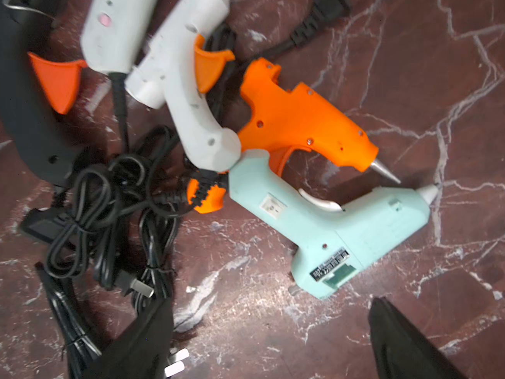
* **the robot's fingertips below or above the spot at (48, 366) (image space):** above
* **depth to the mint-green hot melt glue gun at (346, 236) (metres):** 0.17
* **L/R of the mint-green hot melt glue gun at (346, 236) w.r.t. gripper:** right
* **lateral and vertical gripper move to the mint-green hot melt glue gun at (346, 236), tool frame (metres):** 0.05 to the right, then 0.03 down
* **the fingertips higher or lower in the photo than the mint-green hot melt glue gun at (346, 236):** lower
